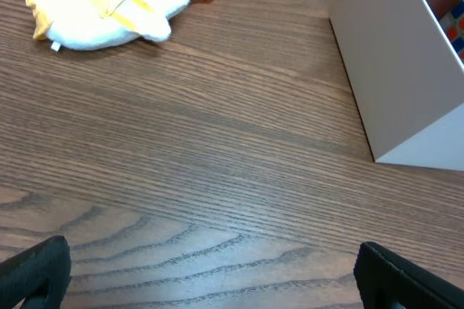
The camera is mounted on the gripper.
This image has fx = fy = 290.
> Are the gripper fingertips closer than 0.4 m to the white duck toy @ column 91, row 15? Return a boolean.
true
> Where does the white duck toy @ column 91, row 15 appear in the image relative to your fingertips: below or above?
above
